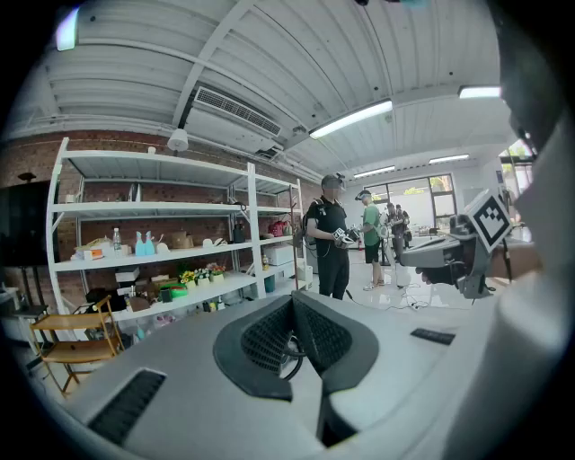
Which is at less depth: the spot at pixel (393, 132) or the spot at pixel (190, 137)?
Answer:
The spot at pixel (190, 137)
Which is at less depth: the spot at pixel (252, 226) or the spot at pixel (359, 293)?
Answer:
The spot at pixel (252, 226)
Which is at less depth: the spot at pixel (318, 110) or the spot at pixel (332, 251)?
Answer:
The spot at pixel (332, 251)
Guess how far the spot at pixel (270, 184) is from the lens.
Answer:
Approximately 6.7 ft
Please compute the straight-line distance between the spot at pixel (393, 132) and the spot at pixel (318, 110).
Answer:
Approximately 5.6 ft
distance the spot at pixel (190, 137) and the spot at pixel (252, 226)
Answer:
Approximately 4.9 ft
